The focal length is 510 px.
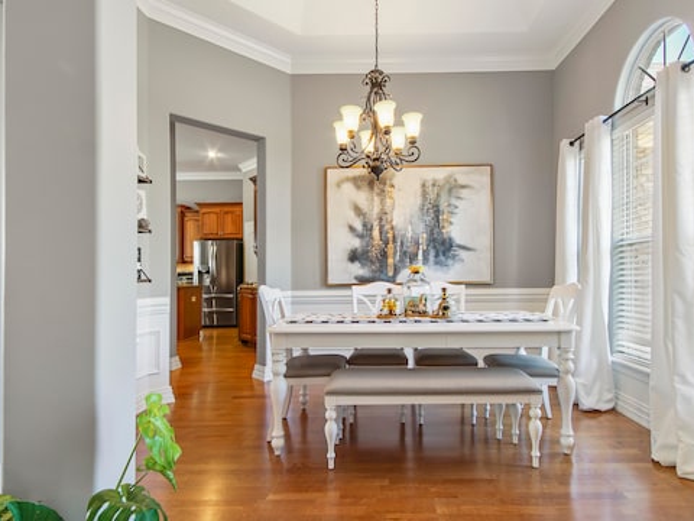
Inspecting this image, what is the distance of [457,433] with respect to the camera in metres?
3.31

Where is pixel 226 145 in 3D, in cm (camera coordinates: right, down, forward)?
(-182, -173, 761)

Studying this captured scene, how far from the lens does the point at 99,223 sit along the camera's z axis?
4.83 feet

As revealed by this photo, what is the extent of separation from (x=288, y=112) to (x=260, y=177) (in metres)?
0.74

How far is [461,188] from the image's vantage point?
514cm

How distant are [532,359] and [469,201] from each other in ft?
7.11

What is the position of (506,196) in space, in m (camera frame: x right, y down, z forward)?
(1.60, -0.65, 5.16)

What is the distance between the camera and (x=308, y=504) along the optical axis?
2327 millimetres

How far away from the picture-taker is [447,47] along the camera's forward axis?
16.4 feet

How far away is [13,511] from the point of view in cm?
124

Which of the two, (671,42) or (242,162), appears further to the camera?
(242,162)

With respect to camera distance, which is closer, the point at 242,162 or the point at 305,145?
the point at 305,145

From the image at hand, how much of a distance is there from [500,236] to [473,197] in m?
0.48

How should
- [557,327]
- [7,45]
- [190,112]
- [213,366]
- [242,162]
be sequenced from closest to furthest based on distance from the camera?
1. [7,45]
2. [557,327]
3. [190,112]
4. [213,366]
5. [242,162]

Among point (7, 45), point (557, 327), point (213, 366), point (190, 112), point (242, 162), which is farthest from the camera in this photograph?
point (242, 162)

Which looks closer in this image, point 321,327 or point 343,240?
point 321,327

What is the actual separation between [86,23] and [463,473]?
2.56 metres

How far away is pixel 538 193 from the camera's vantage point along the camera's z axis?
16.8 feet

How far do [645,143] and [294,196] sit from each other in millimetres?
3080

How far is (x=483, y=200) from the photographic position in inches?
202

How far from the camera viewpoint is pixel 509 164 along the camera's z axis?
5.16m

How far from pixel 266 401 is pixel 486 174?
10.0 feet

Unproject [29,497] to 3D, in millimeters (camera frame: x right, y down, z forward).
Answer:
(-933, 694, 1472)
